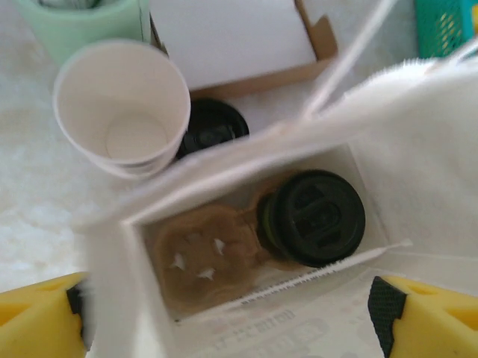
> Shifting my gaze from the loose black lid to the takeout coffee in this shot, do my eyes move left or right?
Right.
> If you listed the objects in the order a Hebrew reader scans a line, which comes last, the takeout coffee or the brown pulp carrier?
The brown pulp carrier.
